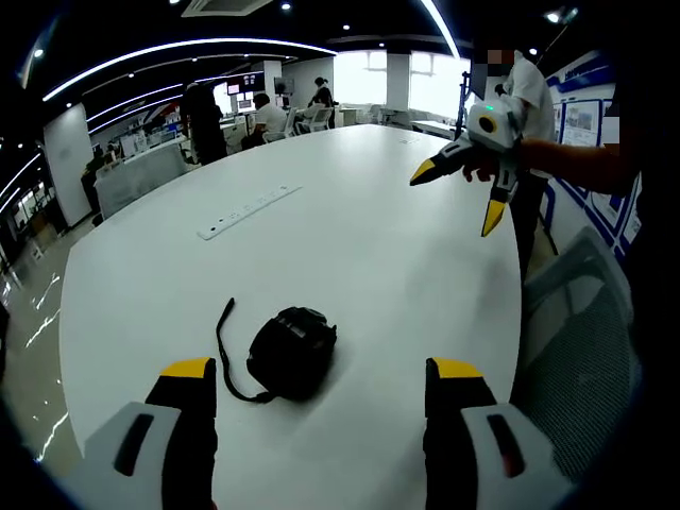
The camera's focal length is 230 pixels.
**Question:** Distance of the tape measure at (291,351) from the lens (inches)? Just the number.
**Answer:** 6.7

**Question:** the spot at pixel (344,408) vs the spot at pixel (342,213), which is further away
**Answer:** spot at pixel (342,213)

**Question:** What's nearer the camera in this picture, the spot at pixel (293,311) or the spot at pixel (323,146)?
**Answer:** spot at pixel (293,311)

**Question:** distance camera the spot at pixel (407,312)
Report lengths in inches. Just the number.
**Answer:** 11.5

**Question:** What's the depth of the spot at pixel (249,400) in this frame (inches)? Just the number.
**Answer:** 7.8

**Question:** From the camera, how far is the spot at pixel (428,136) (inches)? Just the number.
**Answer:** 57.8

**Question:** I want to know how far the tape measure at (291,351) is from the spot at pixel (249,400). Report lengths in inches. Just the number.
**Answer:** 3.9

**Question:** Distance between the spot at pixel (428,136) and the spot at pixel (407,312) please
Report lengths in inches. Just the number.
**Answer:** 68.3

